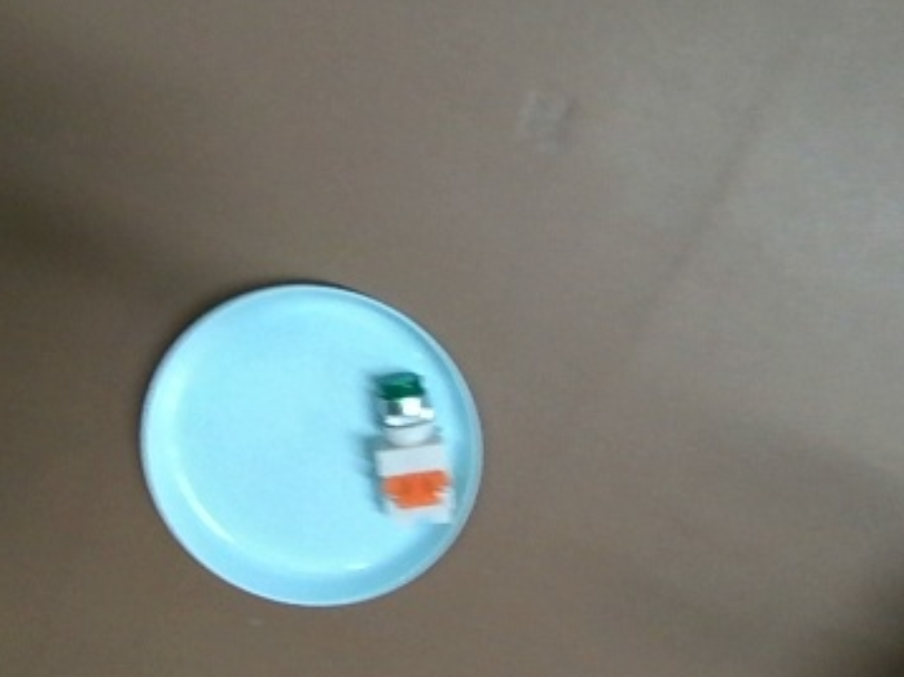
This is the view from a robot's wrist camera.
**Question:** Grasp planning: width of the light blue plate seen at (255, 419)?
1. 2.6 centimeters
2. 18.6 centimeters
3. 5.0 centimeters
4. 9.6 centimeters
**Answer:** 2

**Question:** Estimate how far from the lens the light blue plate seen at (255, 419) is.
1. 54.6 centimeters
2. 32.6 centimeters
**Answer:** 1

